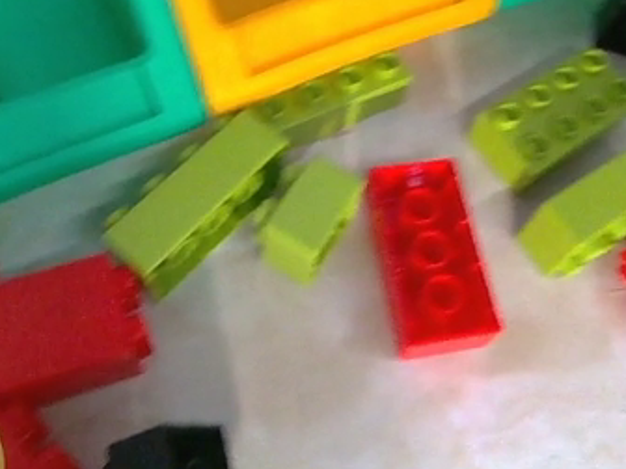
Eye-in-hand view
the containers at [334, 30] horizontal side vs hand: Left
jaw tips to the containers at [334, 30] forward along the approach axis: 18.9 centimetres
